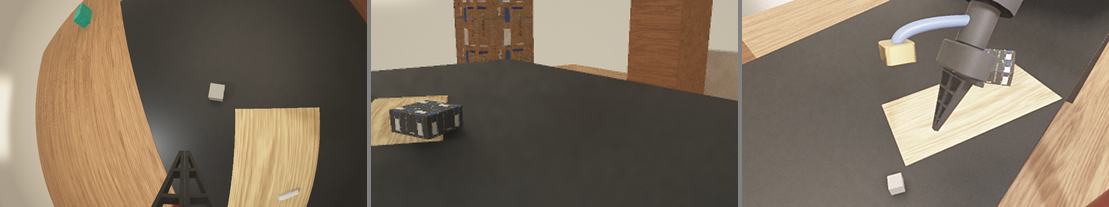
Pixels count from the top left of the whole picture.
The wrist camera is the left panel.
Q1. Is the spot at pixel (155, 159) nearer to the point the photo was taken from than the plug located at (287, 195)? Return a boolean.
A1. false

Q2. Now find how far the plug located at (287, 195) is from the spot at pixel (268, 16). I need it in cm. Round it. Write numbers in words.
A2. forty-five centimetres

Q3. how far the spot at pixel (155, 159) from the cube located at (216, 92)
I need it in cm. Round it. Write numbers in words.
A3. ninety-eight centimetres

